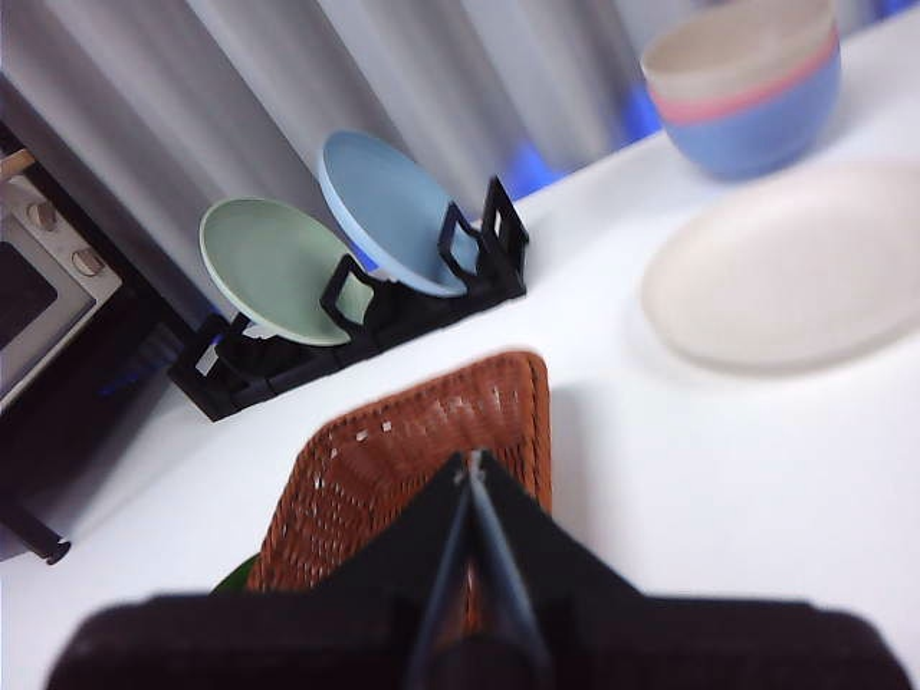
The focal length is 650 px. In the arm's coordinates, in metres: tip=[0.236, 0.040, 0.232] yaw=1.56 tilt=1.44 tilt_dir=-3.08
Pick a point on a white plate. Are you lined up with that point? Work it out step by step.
White plate: pixel (782, 266)
Spot straight below the gripper: below the image
Error right in the image ≈ 0.154 m
Error up in the image ≈ 0.332 m
Image right, in the arm's axes = (cos(yaw), sin(yaw)) = (cos(1.56), sin(1.56)) = (0.011, 1.000)
Image up, in the arm's axes = (-sin(yaw), cos(yaw)) = (-1.000, 0.011)
Move = error right · image right + error up · image up = 0.154 · (0.011, 1.000) + 0.332 · (-1.000, 0.011) = (-0.330, 0.158) m
New position = tip + move = (0.236, 0.040) + (-0.330, 0.158) = (-0.094, 0.198) m
Distance to move = √((-0.330)² + 0.158²) = 0.366 m
Lined up (within 0.02 m)? 0.366 ≥ 0.02, so no
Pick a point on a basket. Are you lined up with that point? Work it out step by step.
Basket: pixel (388, 488)
Spot straight below the gripper: below the image
Error right in the image ≈ -0.160 m
Error up in the image ≈ 0.264 m
Image right, in the arm's axes = (cos(yaw), sin(yaw)) = (cos(1.56), sin(1.56)) = (0.011, 1.000)
Image up, in the arm's axes = (-sin(yaw), cos(yaw)) = (-1.000, 0.011)
Move = error right · image right + error up · image up = -0.160 · (0.011, 1.000) + 0.264 · (-1.000, 0.011) = (-0.266, -0.157) m
New position = tip + move = (0.236, 0.040) + (-0.266, -0.157) = (-0.030, -0.117) m
Distance to move = √((-0.266)² + (-0.157)²) = 0.309 m
Lined up (within 0.02 m)? 0.309 ≥ 0.02, so no
